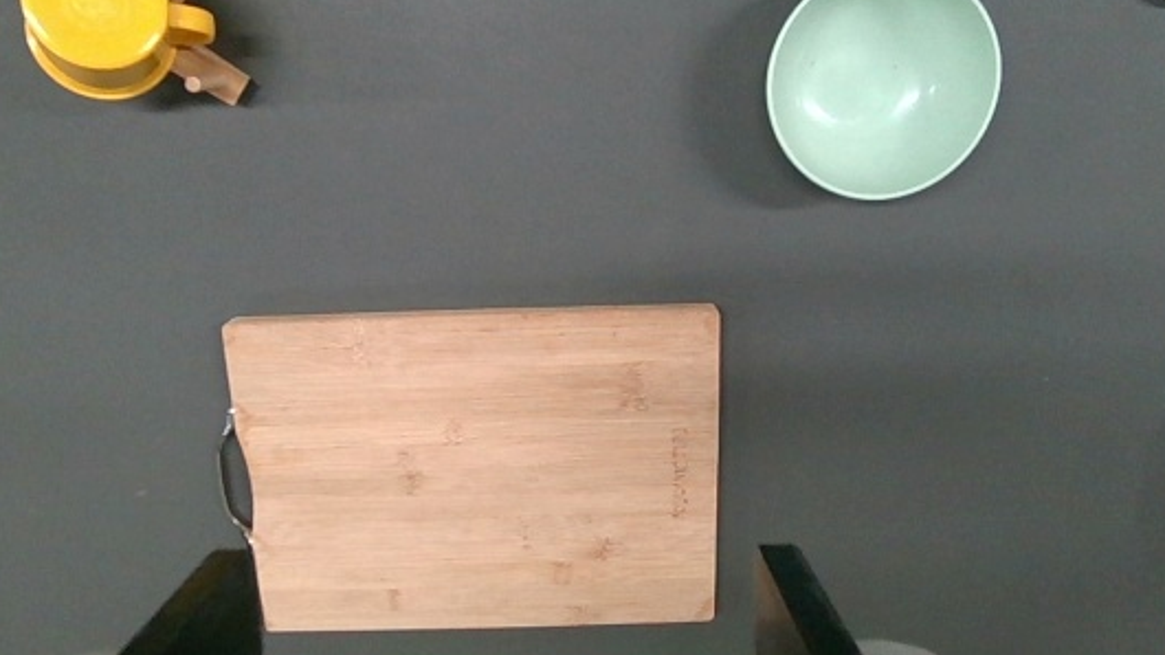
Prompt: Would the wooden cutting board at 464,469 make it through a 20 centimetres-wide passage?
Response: no

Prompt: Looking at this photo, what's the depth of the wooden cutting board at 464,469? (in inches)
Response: 23.2

